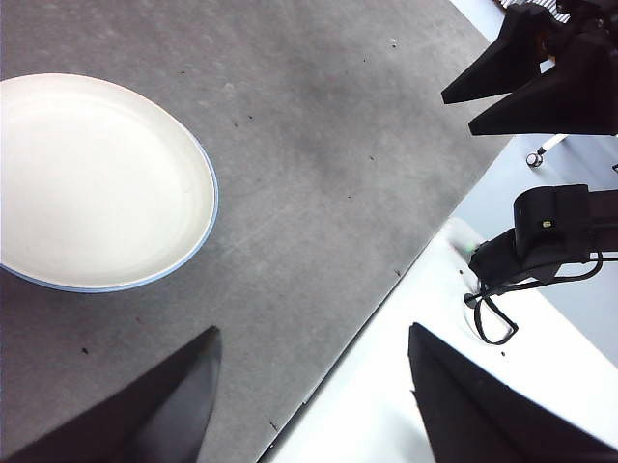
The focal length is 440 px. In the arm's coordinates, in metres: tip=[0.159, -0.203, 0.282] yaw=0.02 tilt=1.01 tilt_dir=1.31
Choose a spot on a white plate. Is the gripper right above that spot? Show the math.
White plate: at (110, 183)
Where the gripper would land: (177, 457)
Gap right in the picture: about -0.095 m
Gap up in the picture: about 0.198 m
Picture right, in the arm's axes = (cos(yaw), sin(yaw)) = (cos(0.02), sin(0.02)) = (1.000, 0.020)
Picture up, in the arm's axes = (-sin(yaw), cos(yaw)) = (-0.020, 1.000)
Move = gap right * picture right + gap up * picture up = -0.095 * (1.000, 0.020) + 0.198 * (-0.020, 1.000) = (-0.099, 0.196) m
Goal = tip + move = (0.159, -0.203) + (-0.099, 0.196) = (0.060, -0.007) m
Length of the move = sqrt((-0.099)^2 + 0.196^2) = 0.220 m
Lined up (within 0.02 m)? 0.220 >= 0.02, so no
